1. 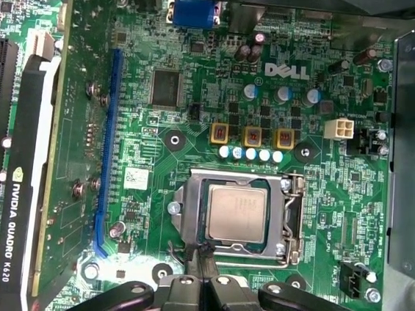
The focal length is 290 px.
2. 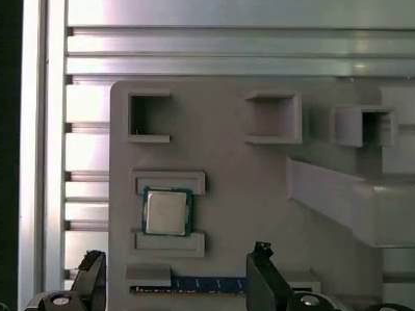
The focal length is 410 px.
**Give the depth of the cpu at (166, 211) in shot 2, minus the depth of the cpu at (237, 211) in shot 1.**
6.2 inches

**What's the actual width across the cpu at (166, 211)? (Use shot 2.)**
1.4 inches

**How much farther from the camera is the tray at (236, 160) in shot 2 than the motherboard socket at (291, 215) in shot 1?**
6.6 inches

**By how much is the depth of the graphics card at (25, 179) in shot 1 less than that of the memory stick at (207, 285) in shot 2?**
8.6 inches

